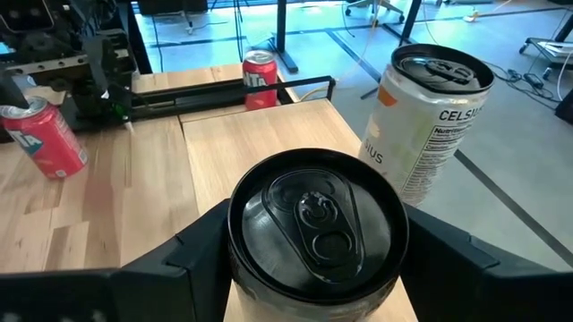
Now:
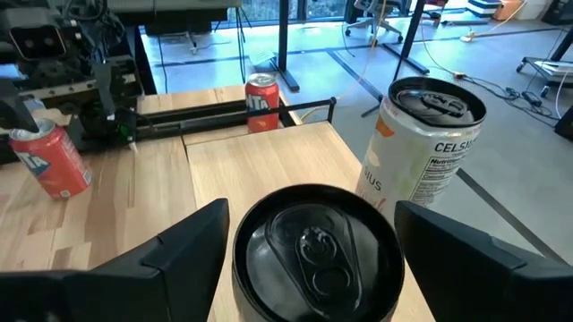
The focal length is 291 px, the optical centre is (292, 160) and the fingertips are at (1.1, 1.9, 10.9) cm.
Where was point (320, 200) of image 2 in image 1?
[320, 166]
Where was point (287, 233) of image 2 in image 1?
[285, 197]
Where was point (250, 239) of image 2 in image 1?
[245, 206]
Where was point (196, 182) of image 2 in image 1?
[193, 160]
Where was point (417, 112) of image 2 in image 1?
[421, 79]
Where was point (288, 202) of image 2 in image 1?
[286, 168]
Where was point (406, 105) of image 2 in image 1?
[410, 72]
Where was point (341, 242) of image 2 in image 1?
[342, 207]
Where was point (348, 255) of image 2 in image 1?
[350, 219]
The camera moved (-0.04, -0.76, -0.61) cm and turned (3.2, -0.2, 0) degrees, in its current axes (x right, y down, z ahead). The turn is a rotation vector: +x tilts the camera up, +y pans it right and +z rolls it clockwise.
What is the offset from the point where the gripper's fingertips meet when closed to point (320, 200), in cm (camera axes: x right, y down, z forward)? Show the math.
Match in image 1: (320, 166)
Lens distortion: small
With the camera's turn undone = (320, 166) rotated by (-3.2, 0.2, 0) degrees = (321, 182)
Shift in y = 182 - 200 = -18 px
Pixels from centre = 182 - 160 = 22 px
Depth = (focal length × move down - pixels from centre × move ahead) / shift = (291 × (-0.76) - 22 × (-0.61)) / (-18) = (-221.16 - (-13.42)) / (-18) = -207.74 / (-18) = 11.5 cm
Right of the camera = (x - centre x) × depth / focal length = (320 - 292) × 11.5 / 291 = 1.1 cm
Down from the camera = (y - centre y) × depth / focal length = (200 - 160) × 11.5 / 291 = 1.6 cm
Offset = (right, down, depth) - fingertips = (1.1, 1.6, 11.5) - (1.1, 1.9, 10.9) = (0.0, -0.3, 0.6) cm
Between the fingers? maybe
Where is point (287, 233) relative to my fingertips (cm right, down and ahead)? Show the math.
Match in image 1: (285, 197)
Lens distortion: small
With the camera's turn undone = (285, 197) rotated by (-3.2, 0.2, 0) degrees = (286, 214)
Shift in y = 214 - 233 = -19 px
Pixels from centre = 214 - 160 = 54 px
Depth = (focal length × move down - pixels from centre × move ahead) / shift = (291 × (-0.76) - 54 × (-0.61)) / (-19) = (-221.16 - (-32.94)) / (-19) = -188.22 / (-19) = 9.9 cm
Right of the camera = (x - centre x) × depth / focal length = (287 - 292) × 9.9 / 291 = -0.2 cm
Down from the camera = (y - centre y) × depth / focal length = (233 - 160) × 9.9 / 291 = 2.5 cm
Offset = (right, down, depth) - fingertips = (-0.2, 2.5, 9.9) - (1.1, 1.9, 10.9) = (-1.3, 0.6, -1.0) cm
Between the fingers? yes
